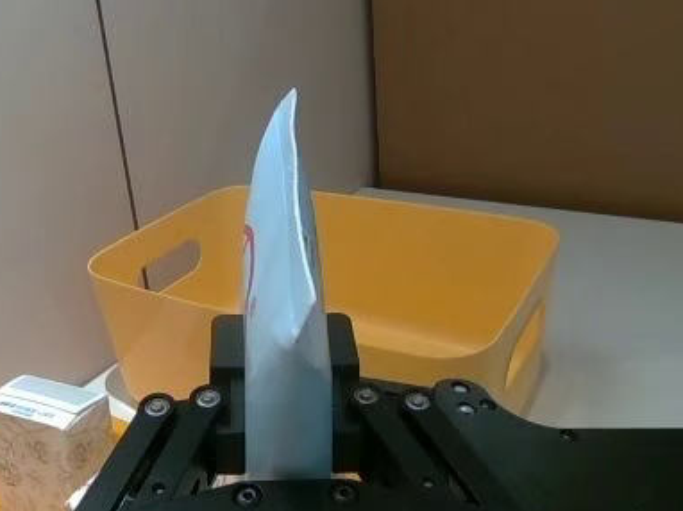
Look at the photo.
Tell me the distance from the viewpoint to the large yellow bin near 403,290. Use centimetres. Roughly 60.4cm
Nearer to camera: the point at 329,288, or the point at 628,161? The point at 329,288
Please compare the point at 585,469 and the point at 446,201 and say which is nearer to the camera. The point at 585,469
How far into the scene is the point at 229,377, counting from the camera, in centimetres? Roughly 16.8cm
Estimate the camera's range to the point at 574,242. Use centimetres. Roughly 79.2cm
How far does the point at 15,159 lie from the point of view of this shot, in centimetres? Roughly 46.8cm
